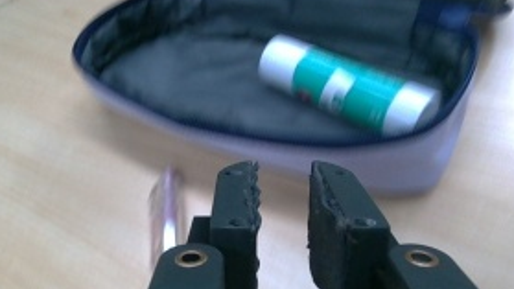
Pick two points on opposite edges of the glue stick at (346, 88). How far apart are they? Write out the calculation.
Actual size ≈ 2.8 cm
Opposite edges: (337, 117), (356, 63)
Apparent size = sqrt((356 - 337)^2 + (117 - 63)^2) = 57 px
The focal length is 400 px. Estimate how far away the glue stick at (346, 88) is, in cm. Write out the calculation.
Distance = focal length * actual size / apparent size = 400 * 2.8 / 57 = 19.6 cm
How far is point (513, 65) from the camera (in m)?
0.228
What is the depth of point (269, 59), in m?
0.226
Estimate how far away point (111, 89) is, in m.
0.212
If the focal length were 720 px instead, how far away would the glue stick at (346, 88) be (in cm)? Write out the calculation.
Distance = focal length * actual size / apparent size = 720 * 2.8 / 57 = 35.4 cm
